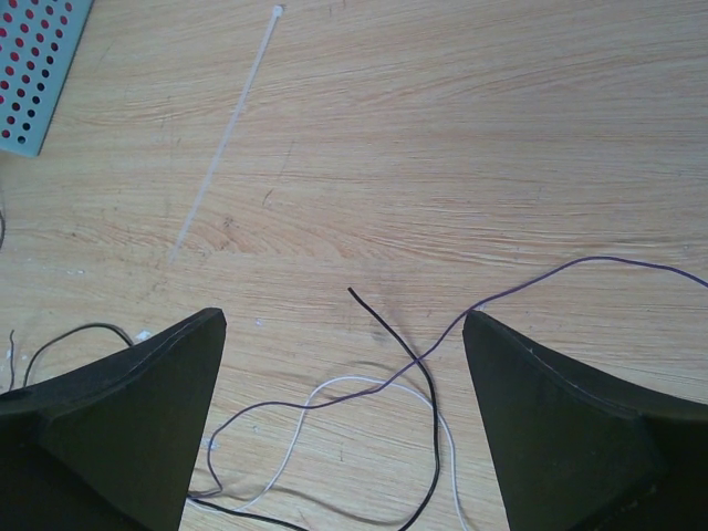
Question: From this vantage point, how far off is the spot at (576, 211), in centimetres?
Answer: The camera sees the spot at (576, 211) at a depth of 27.9 cm.

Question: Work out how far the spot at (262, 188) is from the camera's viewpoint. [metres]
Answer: Relative to the camera, the spot at (262, 188) sits at a depth of 0.365 m.

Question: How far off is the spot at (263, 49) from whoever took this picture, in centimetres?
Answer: The z-distance from the camera to the spot at (263, 49) is 38.3 cm.

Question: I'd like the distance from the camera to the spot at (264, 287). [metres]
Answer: In camera coordinates, the spot at (264, 287) has a depth of 0.353 m.

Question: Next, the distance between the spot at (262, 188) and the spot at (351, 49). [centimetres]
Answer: Straight-line distance, the spot at (262, 188) to the spot at (351, 49): 13.5 cm.

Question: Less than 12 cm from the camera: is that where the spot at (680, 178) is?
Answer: no

